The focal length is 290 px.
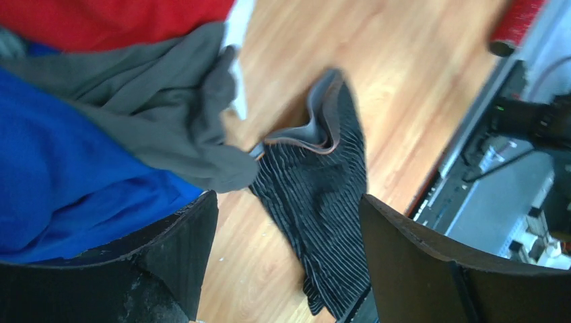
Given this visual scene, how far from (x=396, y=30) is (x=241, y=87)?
19.7 cm

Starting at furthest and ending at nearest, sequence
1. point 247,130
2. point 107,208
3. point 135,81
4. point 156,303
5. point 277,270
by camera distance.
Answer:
1. point 277,270
2. point 247,130
3. point 107,208
4. point 135,81
5. point 156,303

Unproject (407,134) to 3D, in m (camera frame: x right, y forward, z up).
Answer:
(0.155, 0.384, 0.040)

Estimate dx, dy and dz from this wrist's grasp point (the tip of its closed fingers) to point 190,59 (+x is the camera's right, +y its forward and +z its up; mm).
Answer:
(-55, 15, 77)

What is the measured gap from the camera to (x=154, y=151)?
0.163 m

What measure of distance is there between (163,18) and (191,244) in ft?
0.395

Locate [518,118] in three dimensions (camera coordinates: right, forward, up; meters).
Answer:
(0.359, 0.453, 0.072)

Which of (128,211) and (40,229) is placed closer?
(40,229)

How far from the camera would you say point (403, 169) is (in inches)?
15.83

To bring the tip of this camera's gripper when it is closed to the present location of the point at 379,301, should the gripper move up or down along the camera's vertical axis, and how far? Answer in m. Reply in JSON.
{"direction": "down", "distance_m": 0.036}

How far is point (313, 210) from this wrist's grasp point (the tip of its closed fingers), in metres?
0.170

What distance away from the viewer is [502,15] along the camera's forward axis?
1.394 ft

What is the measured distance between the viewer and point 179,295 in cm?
9.7

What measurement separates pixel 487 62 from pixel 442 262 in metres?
0.493

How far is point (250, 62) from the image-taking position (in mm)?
238

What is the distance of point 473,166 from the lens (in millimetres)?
505

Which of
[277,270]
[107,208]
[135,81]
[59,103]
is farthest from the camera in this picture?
[277,270]

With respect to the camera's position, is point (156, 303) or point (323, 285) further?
point (323, 285)

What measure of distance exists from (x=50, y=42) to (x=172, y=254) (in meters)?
0.133

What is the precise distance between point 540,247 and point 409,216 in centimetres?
72.5

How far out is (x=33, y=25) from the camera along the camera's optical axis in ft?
0.457

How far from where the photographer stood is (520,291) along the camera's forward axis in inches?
1.87

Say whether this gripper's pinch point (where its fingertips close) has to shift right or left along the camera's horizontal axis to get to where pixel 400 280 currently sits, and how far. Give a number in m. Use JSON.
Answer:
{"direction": "right", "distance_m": 0.037}

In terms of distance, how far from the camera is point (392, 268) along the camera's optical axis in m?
0.100

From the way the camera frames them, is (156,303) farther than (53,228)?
No

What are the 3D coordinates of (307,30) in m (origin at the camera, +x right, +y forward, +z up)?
(0.015, 0.257, 0.119)
